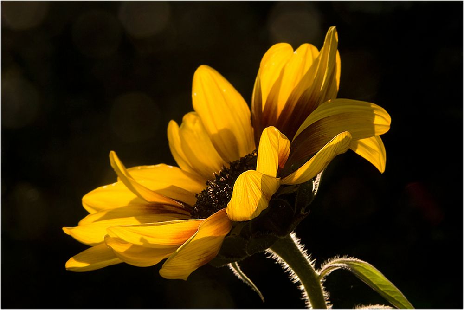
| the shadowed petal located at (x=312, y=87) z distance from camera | 28.0 cm |
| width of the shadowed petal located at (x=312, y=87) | 1.3 cm |
